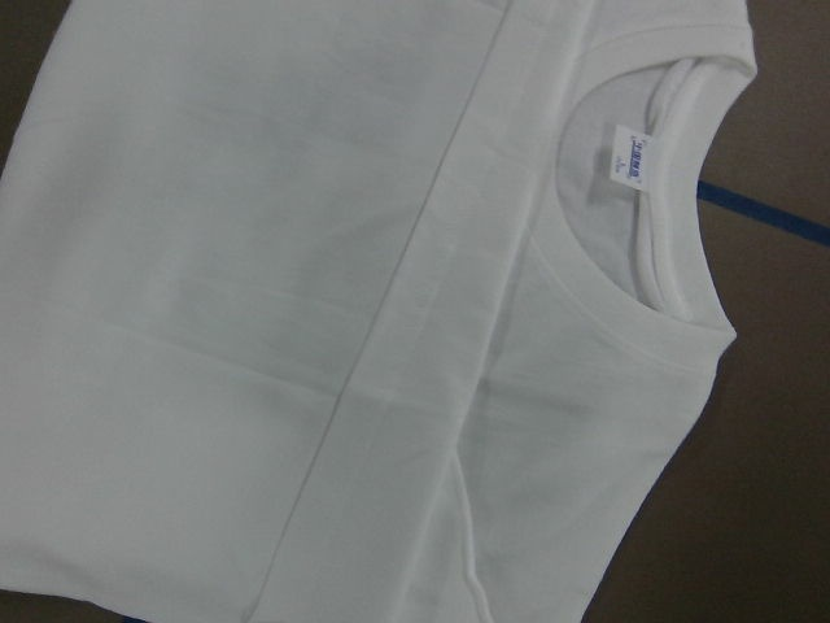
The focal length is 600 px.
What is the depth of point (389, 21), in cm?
32.3
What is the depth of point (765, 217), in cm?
30.9
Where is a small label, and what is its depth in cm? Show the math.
Position in the image: (632, 146)
Opposite edges: (626, 185), (634, 131)
Apparent size = √((634 − 626)² + (185 − 131)²) = 55 px
True size ≈ 3.0 cm
Depth = focal length × true size / apparent size = 600 × 3.0 / 55 = 32.7 cm
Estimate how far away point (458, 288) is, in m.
0.297
